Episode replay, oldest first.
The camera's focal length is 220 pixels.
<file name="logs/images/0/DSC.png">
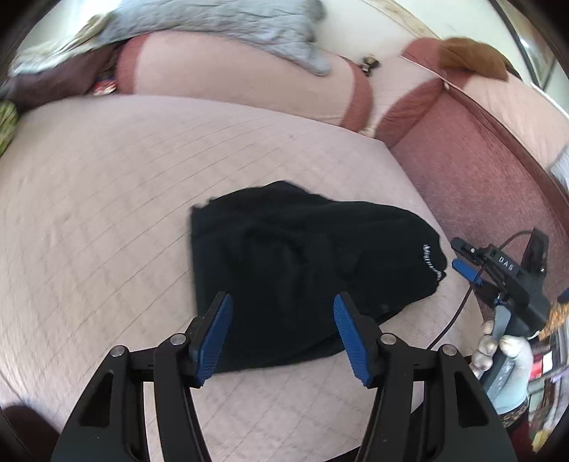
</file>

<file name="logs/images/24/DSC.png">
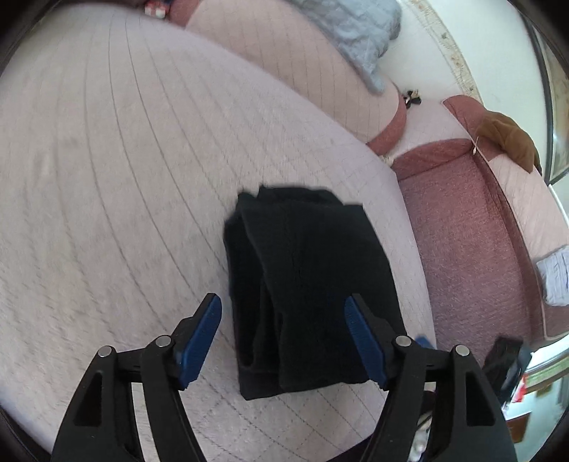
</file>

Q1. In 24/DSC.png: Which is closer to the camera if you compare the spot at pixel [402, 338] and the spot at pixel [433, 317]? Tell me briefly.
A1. The spot at pixel [402, 338] is nearer the lens.

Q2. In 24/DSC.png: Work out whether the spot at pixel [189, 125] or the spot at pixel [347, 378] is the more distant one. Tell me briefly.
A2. I think the spot at pixel [189, 125].

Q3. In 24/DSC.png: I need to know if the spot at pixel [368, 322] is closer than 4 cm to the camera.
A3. no

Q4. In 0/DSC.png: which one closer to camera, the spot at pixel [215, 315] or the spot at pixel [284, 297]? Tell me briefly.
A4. It's the spot at pixel [215, 315].

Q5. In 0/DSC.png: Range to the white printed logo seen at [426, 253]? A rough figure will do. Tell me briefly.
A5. 28 cm from the camera.

